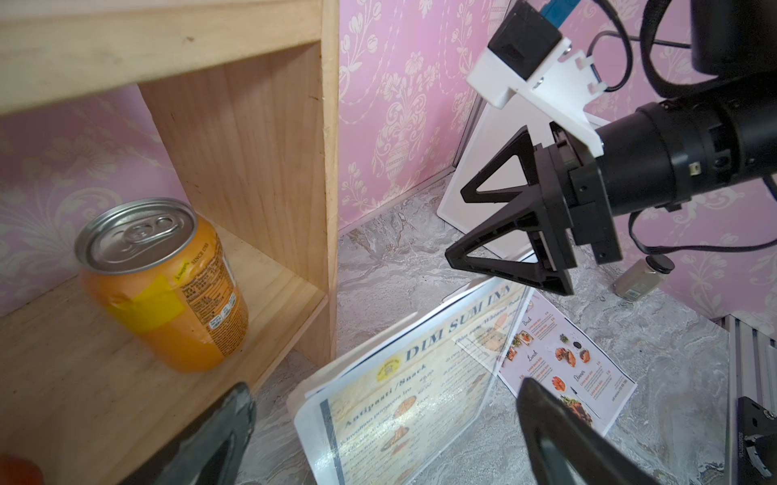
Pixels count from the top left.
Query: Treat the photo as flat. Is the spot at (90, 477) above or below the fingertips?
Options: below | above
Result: below
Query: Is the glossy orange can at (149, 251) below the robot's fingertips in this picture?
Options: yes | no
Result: no
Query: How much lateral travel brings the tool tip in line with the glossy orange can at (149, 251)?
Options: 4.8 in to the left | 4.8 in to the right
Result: 4.8 in to the left
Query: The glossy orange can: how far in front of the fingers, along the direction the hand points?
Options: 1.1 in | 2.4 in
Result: 2.4 in
